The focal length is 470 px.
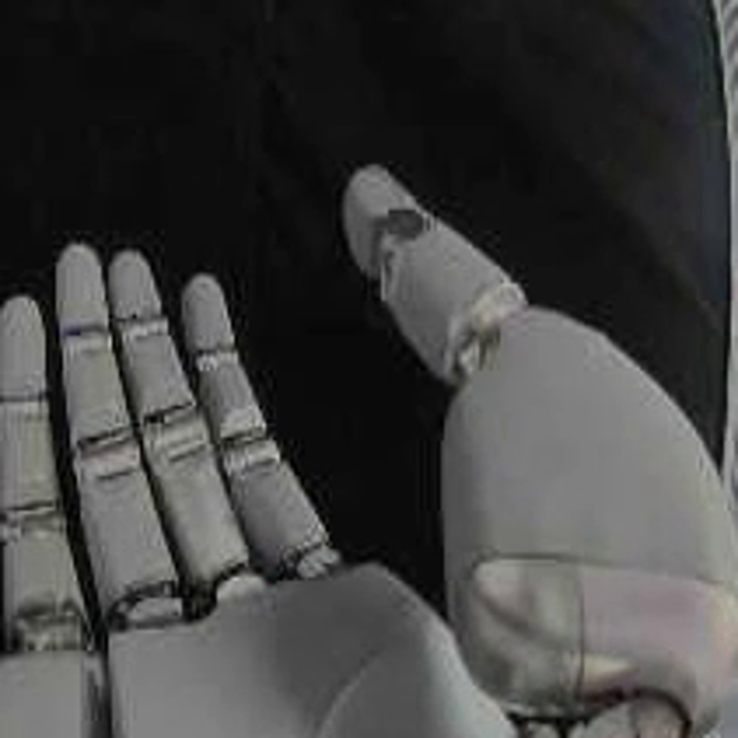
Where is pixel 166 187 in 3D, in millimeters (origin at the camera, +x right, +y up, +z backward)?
(-254, 179, -536)

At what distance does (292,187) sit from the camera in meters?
0.596

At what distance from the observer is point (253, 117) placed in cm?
57.5

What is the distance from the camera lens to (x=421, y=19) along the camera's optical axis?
2.153 ft

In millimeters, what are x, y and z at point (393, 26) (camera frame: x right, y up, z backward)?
(41, 415, -638)

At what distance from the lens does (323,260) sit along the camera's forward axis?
0.616m

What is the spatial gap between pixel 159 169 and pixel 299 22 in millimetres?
261

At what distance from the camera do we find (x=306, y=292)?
609 mm

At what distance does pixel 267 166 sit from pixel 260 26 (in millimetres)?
168

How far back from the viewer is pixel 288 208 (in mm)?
596

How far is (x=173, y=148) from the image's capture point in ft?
1.760

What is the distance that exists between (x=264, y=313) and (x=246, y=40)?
305mm

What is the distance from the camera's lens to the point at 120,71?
0.502 meters

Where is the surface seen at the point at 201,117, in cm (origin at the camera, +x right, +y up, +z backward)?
(-21.7, 25.8, -54.8)

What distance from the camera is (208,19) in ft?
1.778
